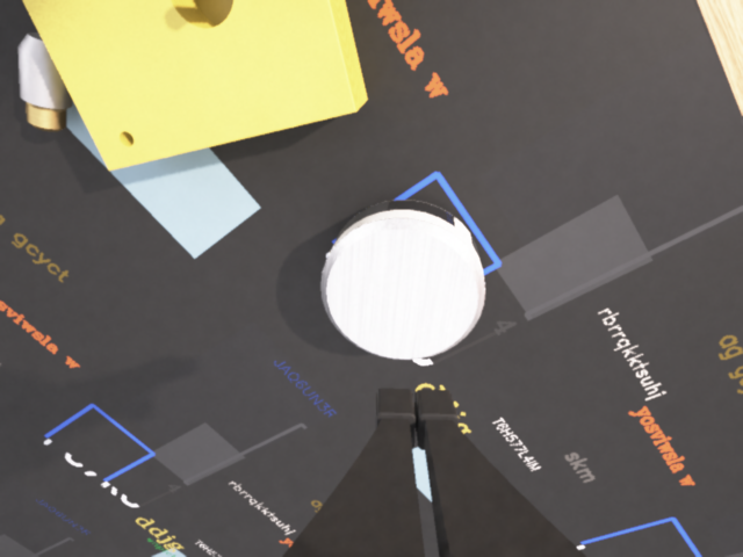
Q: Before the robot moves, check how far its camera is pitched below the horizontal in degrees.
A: 60
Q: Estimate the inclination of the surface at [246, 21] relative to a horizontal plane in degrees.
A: 0
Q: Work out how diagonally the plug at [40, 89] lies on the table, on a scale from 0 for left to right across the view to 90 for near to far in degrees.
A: 70
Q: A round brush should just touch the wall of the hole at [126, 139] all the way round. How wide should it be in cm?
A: 0.7
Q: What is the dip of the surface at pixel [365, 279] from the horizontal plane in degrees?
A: 0
